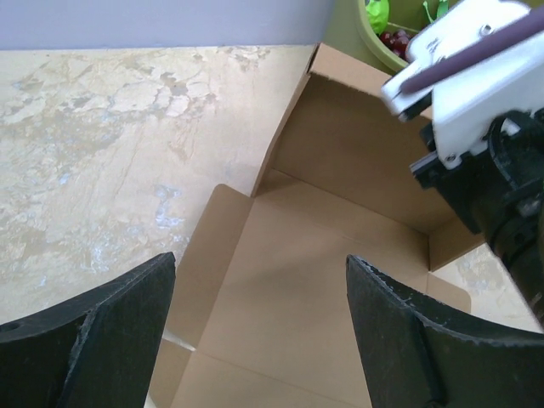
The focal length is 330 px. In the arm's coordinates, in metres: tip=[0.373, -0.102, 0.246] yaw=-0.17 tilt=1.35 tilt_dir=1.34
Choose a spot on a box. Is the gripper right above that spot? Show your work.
Box: pixel (259, 306)
Spot straight below the gripper: (216, 332)
Offset right in the picture ≈ 0.046 m
Offset up in the picture ≈ 0.029 m
Picture right, in the arm's axes = (cos(yaw), sin(yaw)) = (cos(-0.17), sin(-0.17)) = (0.986, -0.169)
Picture up, in the arm's axes = (-sin(yaw), cos(yaw)) = (0.169, 0.986)
Move = offset right · picture right + offset up · picture up = 0.046 · (0.986, -0.169) + 0.029 · (0.169, 0.986) = (0.050, 0.021) m
Target = tip + move = (0.373, -0.102) + (0.050, 0.021) = (0.423, -0.081) m
Length of the move = √(0.050² + 0.021²) = 0.054 m
Lined up (within 0.02 m)? 0.054 ≥ 0.02, so no
